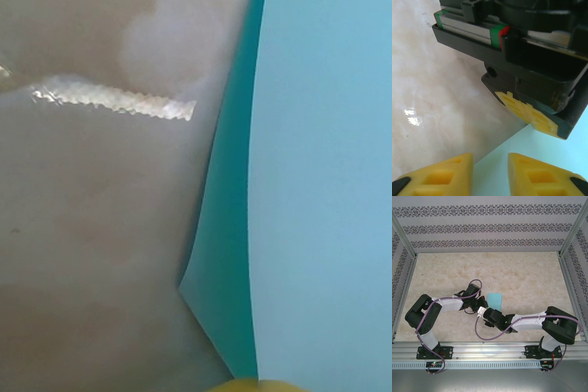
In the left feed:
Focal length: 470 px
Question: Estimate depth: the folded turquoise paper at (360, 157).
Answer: Approx. 0.120 meters.

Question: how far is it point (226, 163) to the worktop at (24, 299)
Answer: Approx. 0.044 meters.

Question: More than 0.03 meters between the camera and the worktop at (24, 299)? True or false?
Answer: True.

